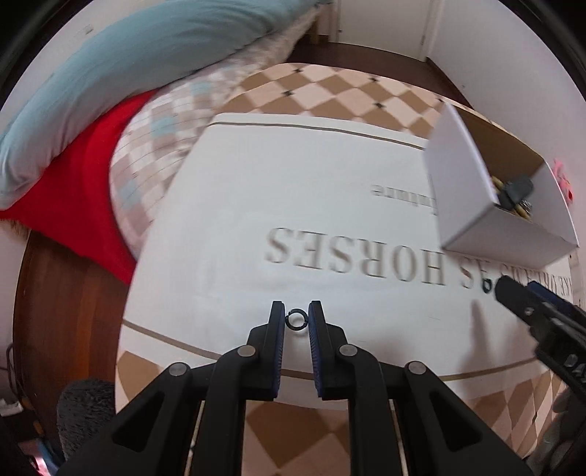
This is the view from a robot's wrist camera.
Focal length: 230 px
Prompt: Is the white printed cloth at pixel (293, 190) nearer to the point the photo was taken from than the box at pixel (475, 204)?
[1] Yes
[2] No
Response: 2

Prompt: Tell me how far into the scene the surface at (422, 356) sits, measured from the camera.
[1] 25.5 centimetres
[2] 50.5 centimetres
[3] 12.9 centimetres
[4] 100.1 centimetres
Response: 3

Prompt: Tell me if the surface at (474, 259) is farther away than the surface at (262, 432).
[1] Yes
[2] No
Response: 1

